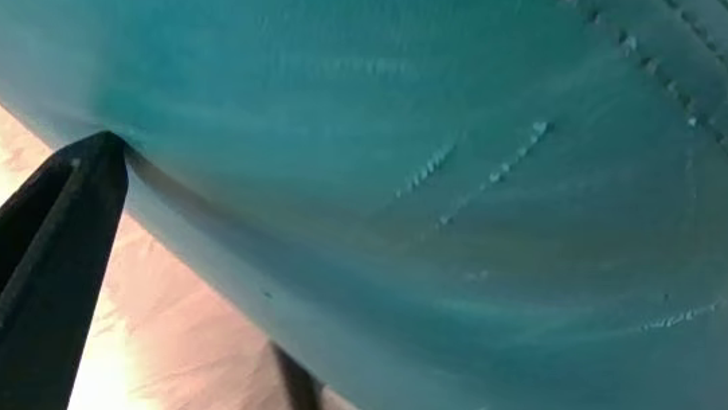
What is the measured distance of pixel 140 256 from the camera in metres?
1.082

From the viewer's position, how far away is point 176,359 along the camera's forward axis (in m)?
0.974

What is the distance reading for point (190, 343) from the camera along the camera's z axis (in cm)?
98.4

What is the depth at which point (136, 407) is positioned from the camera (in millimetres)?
945
